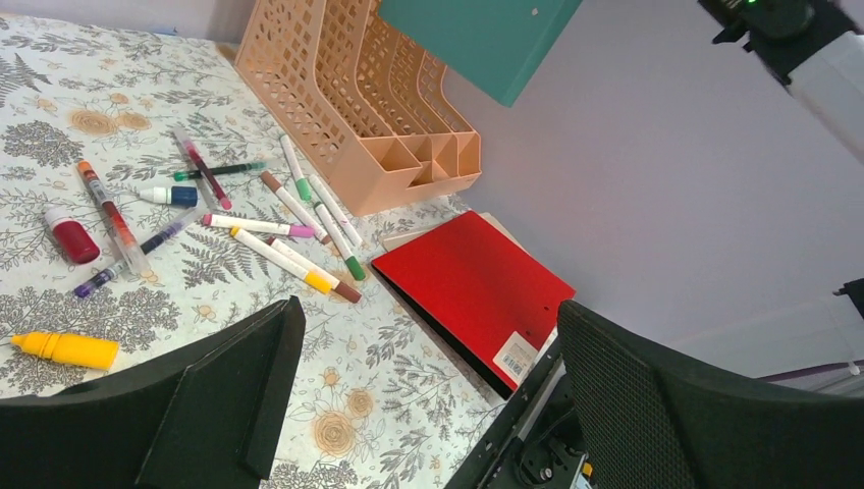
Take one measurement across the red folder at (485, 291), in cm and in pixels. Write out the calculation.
Actual span ≈ 23.2 cm
Edge pixels: (426, 233), (541, 346)
Span in the image = √((541 - 426)² + (346 - 233)²) = 161 px
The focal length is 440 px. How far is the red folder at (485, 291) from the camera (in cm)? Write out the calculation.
Distance = focal length · actual span / span in the image = 440 · 23.2 / 161 = 63.4 cm
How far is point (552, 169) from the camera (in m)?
0.801
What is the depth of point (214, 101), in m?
0.599
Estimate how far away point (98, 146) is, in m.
0.448
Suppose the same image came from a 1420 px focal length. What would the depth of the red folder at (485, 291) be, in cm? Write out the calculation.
Distance = focal length · actual span / span in the image = 1420 · 23.2 / 161 = 204.6 cm
